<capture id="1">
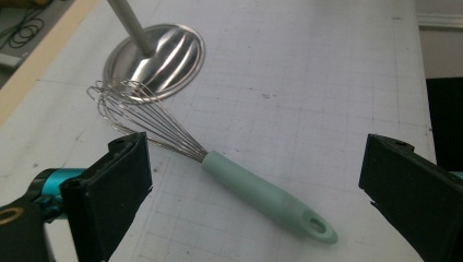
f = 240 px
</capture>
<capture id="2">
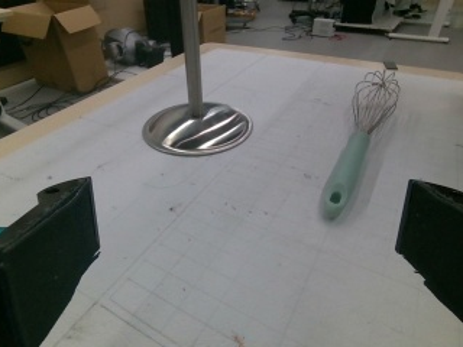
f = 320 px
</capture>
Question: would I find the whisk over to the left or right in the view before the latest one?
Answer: left

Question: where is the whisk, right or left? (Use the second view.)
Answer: right

